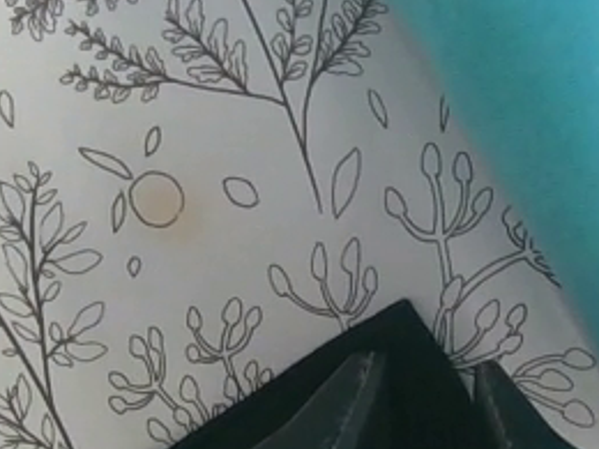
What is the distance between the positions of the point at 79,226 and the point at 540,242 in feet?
0.25

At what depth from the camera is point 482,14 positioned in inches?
4.65

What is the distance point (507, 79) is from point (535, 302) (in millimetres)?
45

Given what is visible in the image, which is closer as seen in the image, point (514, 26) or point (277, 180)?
point (514, 26)

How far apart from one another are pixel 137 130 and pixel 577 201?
7.3 centimetres

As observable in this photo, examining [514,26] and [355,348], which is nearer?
[514,26]

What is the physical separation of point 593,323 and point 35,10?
0.10 m

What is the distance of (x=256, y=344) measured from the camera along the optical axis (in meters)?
0.15

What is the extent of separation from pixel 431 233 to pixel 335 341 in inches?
0.96

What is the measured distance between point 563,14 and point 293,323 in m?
0.07

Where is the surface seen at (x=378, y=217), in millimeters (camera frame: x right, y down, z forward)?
(13, -1, 149)

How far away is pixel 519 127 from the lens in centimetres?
12.0

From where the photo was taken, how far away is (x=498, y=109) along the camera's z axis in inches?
4.77

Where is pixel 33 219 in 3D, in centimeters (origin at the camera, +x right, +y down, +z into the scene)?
(-4.3, -0.1, 15.6)

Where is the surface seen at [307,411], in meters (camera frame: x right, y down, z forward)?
(0.001, 0.024, 0.117)

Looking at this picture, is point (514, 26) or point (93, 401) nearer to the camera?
point (514, 26)

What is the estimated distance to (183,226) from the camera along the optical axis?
0.15 metres

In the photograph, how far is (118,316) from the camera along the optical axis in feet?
0.51

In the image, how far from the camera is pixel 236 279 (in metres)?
0.15

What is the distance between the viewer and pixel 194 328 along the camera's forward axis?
0.15 meters

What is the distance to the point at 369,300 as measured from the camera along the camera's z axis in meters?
0.15
